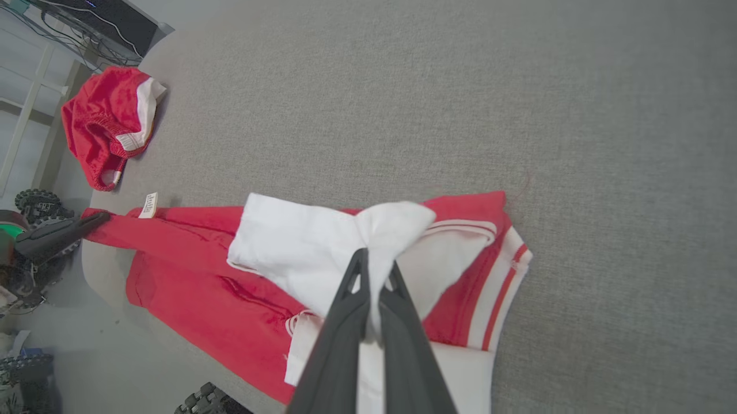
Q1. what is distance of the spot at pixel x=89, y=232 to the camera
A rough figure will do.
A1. Approximately 298 mm.

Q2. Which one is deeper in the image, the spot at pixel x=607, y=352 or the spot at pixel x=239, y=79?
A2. The spot at pixel x=239, y=79.

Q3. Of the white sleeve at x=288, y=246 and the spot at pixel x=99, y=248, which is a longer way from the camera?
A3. The spot at pixel x=99, y=248.

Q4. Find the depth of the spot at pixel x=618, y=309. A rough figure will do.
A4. Approximately 133 mm.

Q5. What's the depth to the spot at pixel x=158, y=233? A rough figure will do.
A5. Approximately 274 mm.

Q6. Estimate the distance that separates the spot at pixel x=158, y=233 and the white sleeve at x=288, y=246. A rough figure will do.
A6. Approximately 212 mm.

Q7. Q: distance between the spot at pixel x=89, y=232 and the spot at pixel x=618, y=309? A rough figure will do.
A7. Approximately 454 mm.

